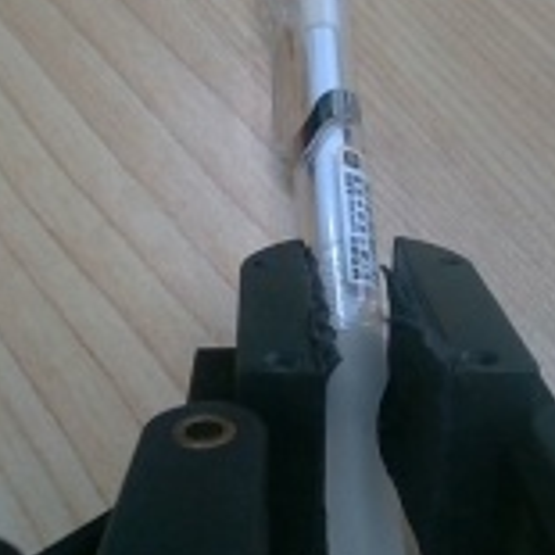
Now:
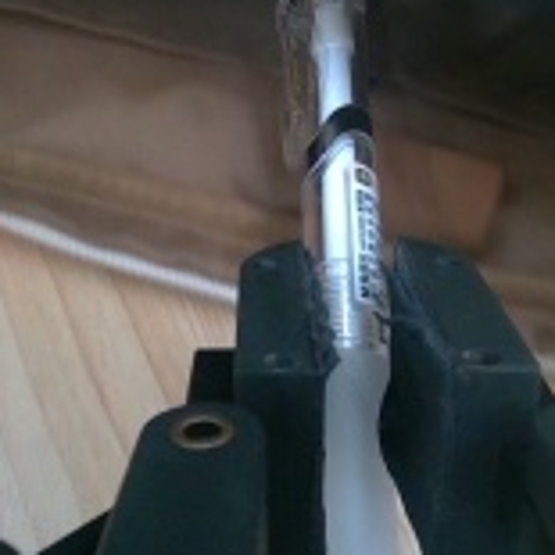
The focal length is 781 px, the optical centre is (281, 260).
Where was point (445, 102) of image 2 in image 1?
out of view
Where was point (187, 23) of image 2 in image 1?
out of view
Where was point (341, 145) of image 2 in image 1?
moved
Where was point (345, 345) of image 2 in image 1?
moved
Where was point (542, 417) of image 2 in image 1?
on the gripper
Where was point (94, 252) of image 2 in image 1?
out of view
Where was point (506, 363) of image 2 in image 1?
on the gripper
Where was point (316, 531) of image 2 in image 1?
on the gripper
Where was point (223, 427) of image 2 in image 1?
on the gripper
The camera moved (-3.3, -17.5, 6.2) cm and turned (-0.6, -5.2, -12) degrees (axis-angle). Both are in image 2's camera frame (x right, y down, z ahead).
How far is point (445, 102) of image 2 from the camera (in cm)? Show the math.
Same point in image 1: out of view, so can't triangulate
Depth: about 15.5 cm
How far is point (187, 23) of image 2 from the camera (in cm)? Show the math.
Same point in image 1: out of view, so can't triangulate
Depth: about 17.1 cm
